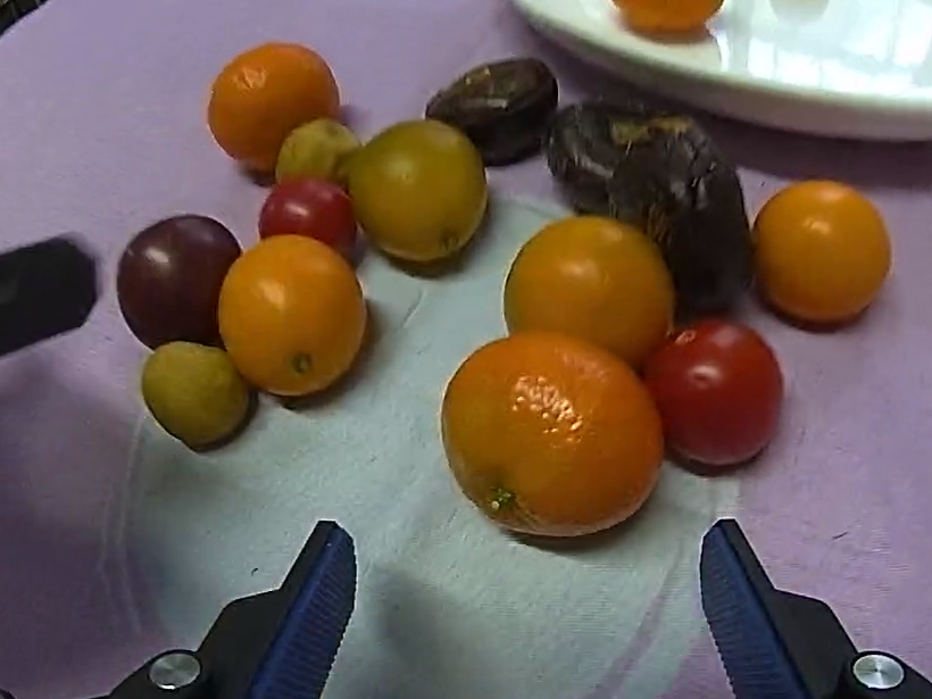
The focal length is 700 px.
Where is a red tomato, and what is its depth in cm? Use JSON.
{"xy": [715, 392], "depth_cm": 13.6}
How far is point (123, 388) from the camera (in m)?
0.181
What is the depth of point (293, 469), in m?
0.160
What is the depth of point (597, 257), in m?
0.144
